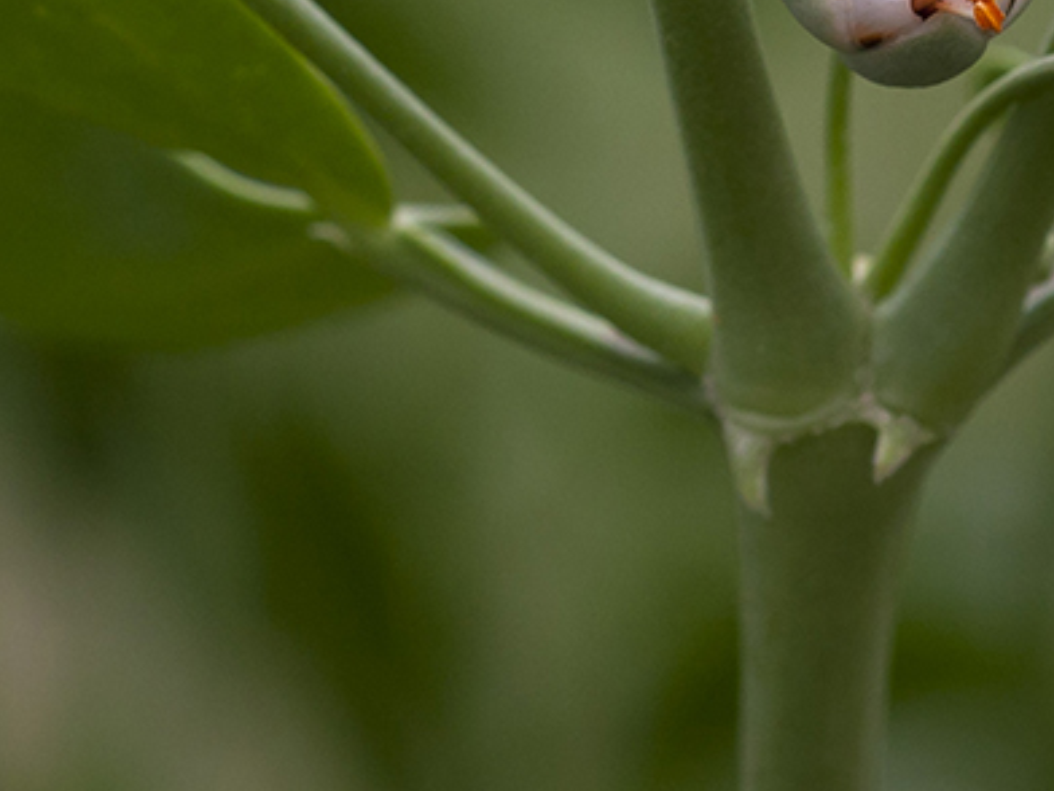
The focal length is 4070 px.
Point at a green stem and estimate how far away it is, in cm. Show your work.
Location: (517, 310)
Edges: (348, 235), (711, 410)
Size in the image = sqrt((711 - 348)^2 + (410 - 235)^2) = 403 px
Actual size: about 1.1 cm
Depth = focal length * actual size / size in the image = 4070 * 1.1 / 403 = 11.1 cm
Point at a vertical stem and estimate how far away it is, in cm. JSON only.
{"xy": [840, 165], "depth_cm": 11.1}
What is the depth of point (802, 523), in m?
0.110
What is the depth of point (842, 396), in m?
0.110
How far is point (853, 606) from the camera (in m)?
0.112
